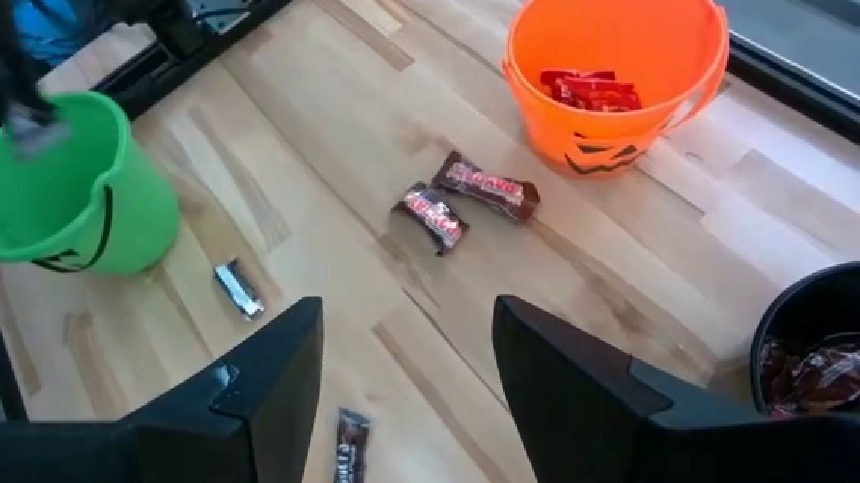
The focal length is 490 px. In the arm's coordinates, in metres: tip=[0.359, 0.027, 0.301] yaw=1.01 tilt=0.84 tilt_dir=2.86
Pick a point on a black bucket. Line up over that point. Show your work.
Black bucket: pixel (815, 346)
Going straight down, the gripper lands at: (505, 426)
Gap right in the image: about 0.200 m
Gap up in the image: about 0.042 m
Image right, in the arm's axes = (cos(yaw), sin(yaw)) = (cos(1.01), sin(1.01)) = (0.532, 0.847)
Image up, in the arm's axes = (-sin(yaw), cos(yaw)) = (-0.847, 0.532)
Move = gap right * image right + gap up * image up = 0.200 * (0.532, 0.847) + 0.042 * (-0.847, 0.532) = (0.071, 0.192) m
Goal = tip + move = (0.359, 0.027) + (0.071, 0.192) = (0.430, 0.219) m
Distance to move = sqrt(0.071^2 + 0.192^2) = 0.205 m
Lined up before moving (within 0.02 m)? 0.205 >= 0.02, so no
